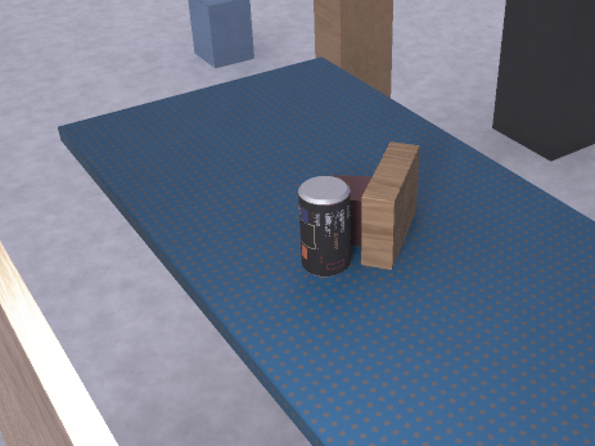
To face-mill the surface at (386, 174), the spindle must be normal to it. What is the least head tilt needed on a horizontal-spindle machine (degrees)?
90

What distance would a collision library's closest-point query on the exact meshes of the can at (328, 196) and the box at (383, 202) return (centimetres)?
1.5

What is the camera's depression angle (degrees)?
34

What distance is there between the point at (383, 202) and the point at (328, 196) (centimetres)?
7.2

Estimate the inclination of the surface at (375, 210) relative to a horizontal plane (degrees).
90

